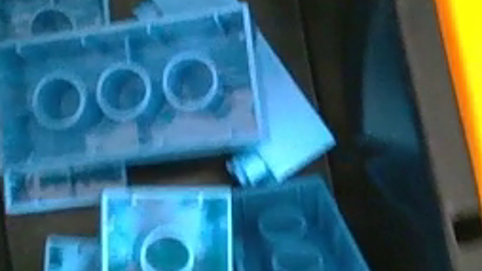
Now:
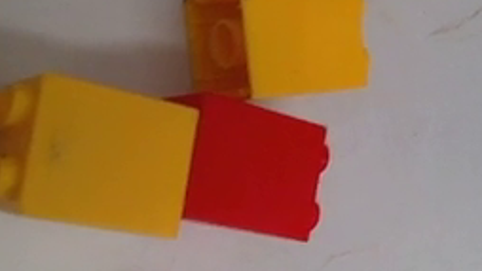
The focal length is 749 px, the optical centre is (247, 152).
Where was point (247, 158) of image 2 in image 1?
out of view
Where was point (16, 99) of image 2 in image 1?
out of view
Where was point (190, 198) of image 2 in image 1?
out of view
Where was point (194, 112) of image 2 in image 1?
out of view
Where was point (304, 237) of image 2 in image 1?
out of view
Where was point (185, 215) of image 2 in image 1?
out of view
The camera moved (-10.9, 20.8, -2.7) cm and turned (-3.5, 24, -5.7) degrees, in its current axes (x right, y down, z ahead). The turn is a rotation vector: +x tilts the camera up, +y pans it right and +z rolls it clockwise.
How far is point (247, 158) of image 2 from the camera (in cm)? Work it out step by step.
In image 1: out of view, so can't triangulate
Depth ≈ 18.7 cm
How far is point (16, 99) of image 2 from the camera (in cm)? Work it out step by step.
In image 1: out of view, so can't triangulate
Depth ≈ 16.0 cm
